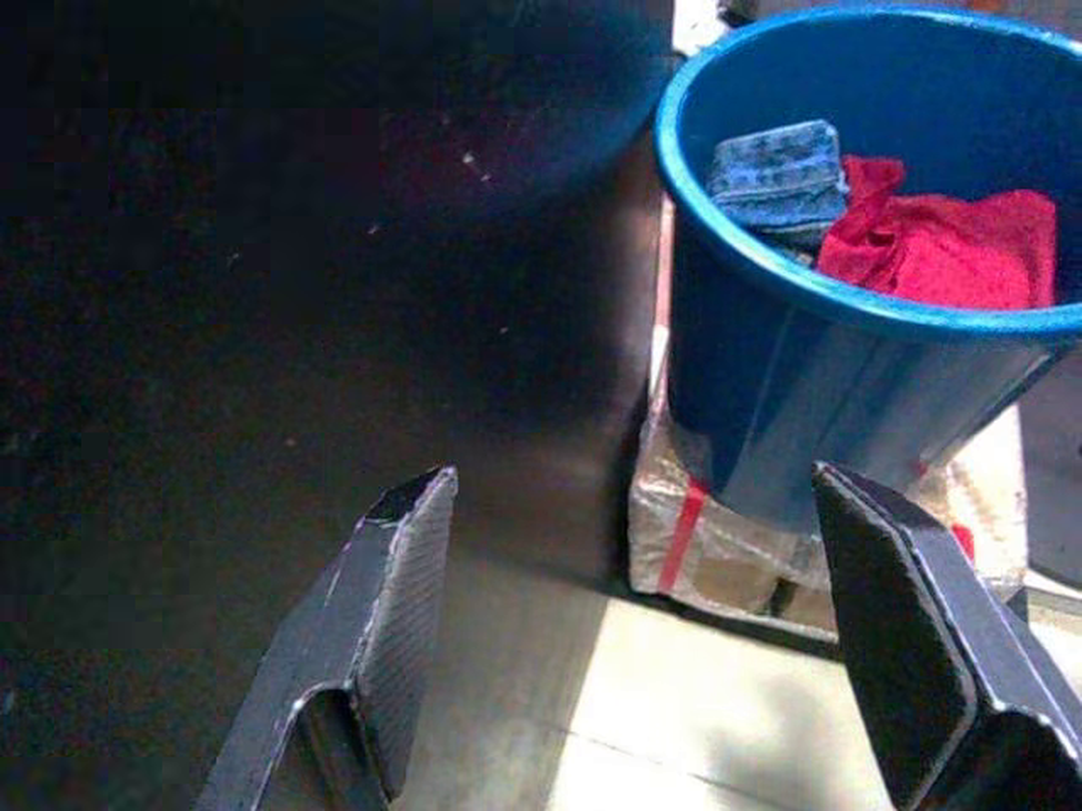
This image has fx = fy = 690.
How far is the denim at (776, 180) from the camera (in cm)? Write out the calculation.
Real size ≈ 8.1 cm
Edge pixels: (767, 131), (789, 245)
Size in pixels = √((789 - 767)² + (245 - 131)²) = 116 px
Distance = focal length × real size / size in pixels = 690 × 8.1 / 116 = 48.2 cm
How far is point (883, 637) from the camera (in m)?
0.085
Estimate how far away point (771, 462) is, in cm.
48.9
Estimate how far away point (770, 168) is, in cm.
47.4
